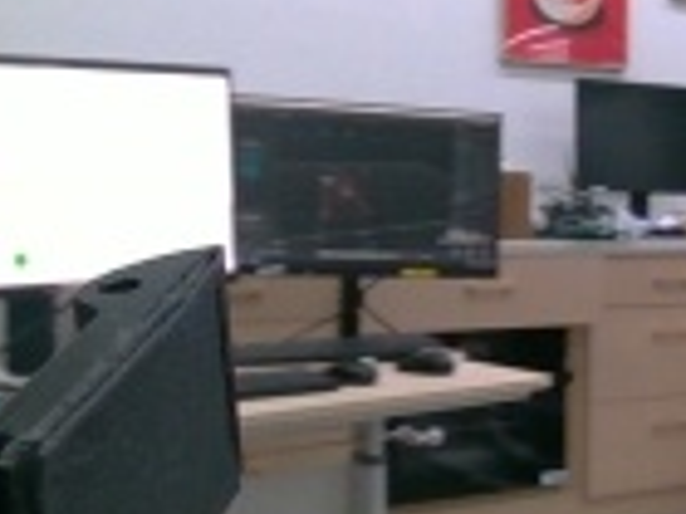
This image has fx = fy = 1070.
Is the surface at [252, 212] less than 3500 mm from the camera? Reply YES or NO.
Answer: YES
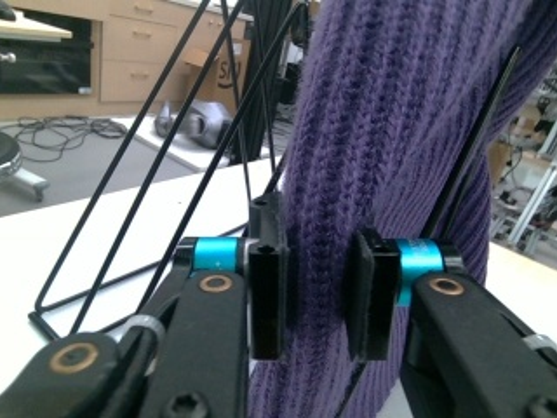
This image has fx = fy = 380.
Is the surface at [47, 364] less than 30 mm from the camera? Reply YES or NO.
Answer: NO
